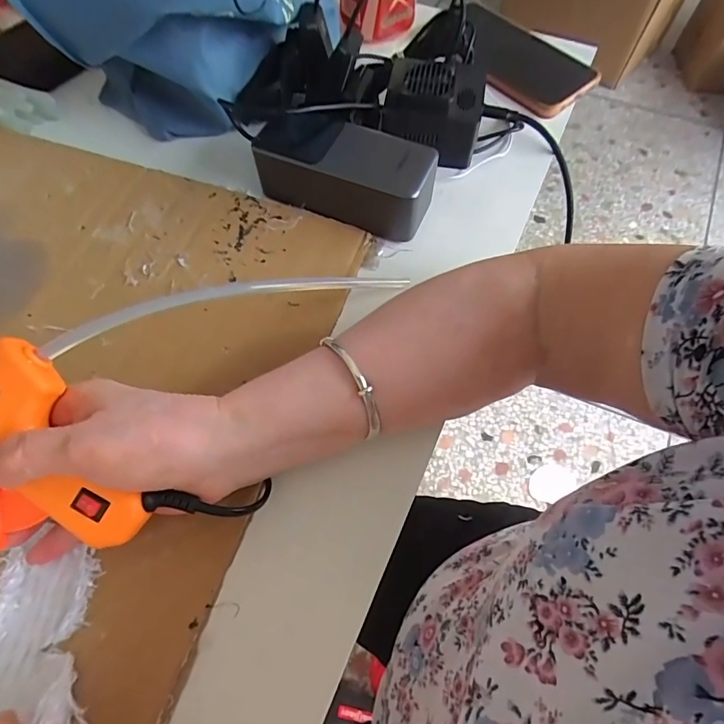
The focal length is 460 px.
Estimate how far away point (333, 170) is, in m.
0.329
